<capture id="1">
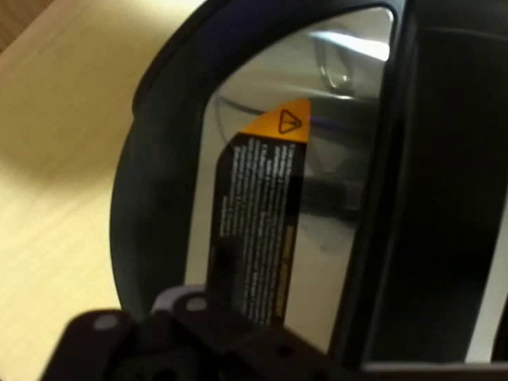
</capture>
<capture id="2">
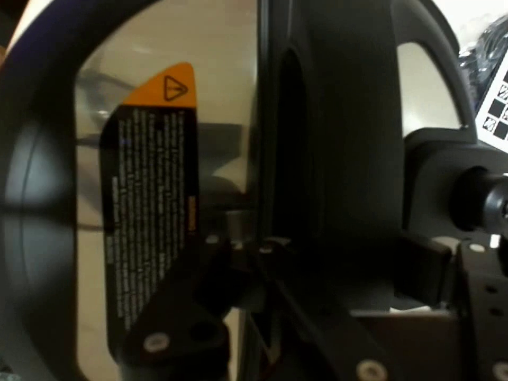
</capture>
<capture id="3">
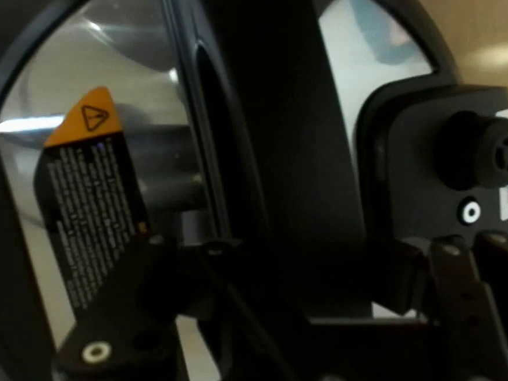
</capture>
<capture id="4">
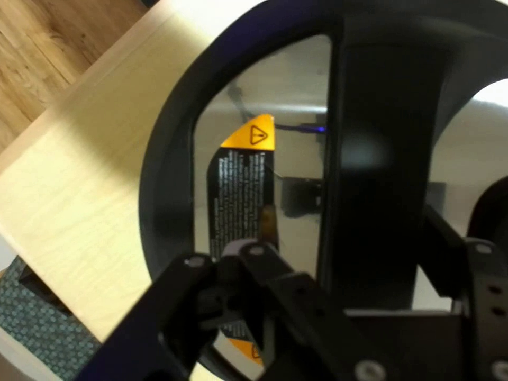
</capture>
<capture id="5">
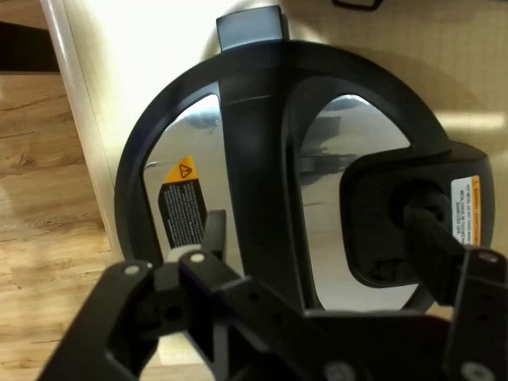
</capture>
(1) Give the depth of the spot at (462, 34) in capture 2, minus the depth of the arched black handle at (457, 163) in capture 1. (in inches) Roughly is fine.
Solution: 11
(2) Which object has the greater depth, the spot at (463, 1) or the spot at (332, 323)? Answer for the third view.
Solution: spot at (463, 1)
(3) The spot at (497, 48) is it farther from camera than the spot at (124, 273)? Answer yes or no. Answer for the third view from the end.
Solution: yes
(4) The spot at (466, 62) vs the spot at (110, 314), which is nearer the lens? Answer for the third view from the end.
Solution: spot at (110, 314)
